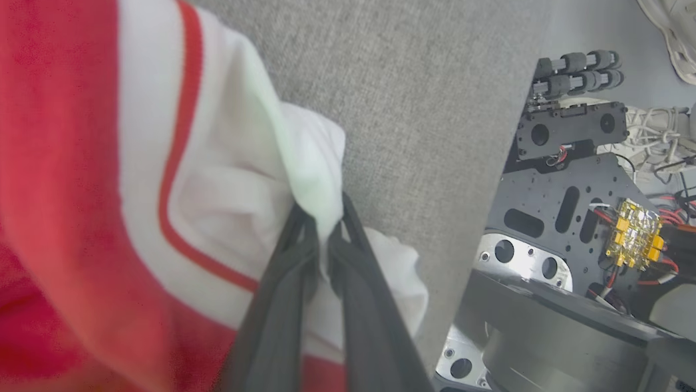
From where this photo was taken, how far away is the surface at (524, 353)?
=> 27.6 centimetres.
Where along the depth axis is the floor at (585, 7), counting from the camera?
=> 49.3 centimetres.
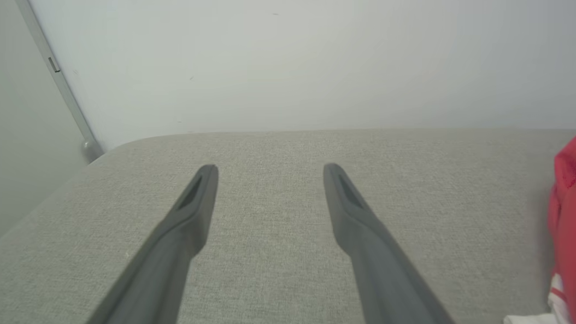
From where this photo was taken, how far away is the grey vertical trim strip at (58, 75)?
=> 67.1 centimetres.
Where along the depth axis is the surface at (158, 30), counting from the camera?
=> 58.3 centimetres.
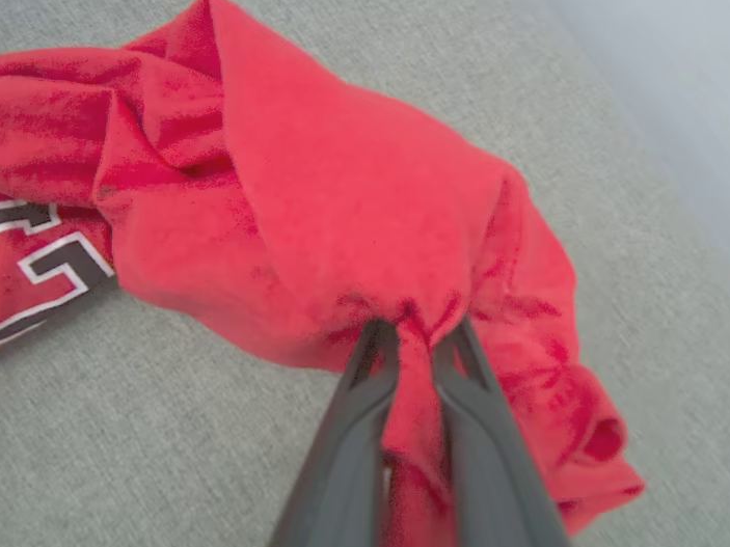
From where this photo was taken, how far away is the surface at (244, 96)?
=> 12.0 centimetres.
Where along the depth axis is the surface at (223, 387), counting from the camera?
=> 19.2 centimetres.
